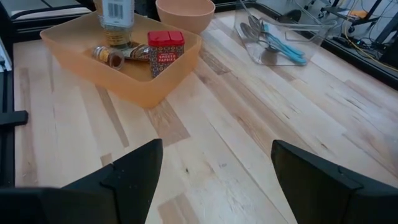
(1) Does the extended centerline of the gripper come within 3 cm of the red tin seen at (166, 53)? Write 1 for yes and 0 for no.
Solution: 0
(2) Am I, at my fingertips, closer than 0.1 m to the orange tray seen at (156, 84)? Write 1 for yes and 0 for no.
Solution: 0
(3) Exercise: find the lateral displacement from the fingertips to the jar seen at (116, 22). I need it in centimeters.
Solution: Left by 16.5 cm
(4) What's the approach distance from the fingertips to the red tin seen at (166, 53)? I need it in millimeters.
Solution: Approximately 295 mm
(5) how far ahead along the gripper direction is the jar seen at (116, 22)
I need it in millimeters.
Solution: Approximately 314 mm
